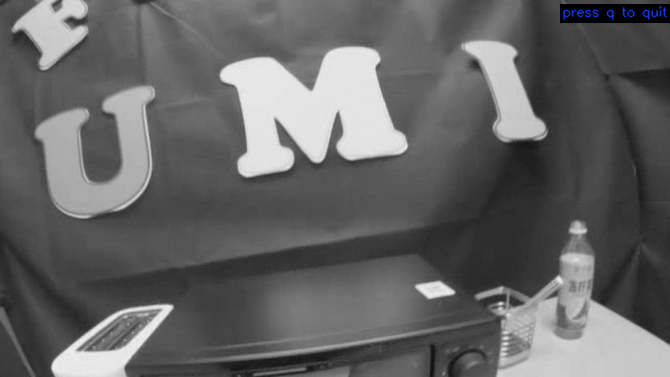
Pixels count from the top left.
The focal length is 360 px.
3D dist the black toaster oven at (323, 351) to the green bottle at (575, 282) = 42.6 cm
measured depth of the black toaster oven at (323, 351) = 23.9 cm
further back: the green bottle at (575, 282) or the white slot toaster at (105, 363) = the green bottle
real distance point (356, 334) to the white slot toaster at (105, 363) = 27.3 cm
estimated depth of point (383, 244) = 71.2 cm
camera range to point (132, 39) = 75.6 cm
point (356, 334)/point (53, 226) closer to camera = point (356, 334)
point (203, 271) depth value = 68.3 cm
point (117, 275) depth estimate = 66.7 cm
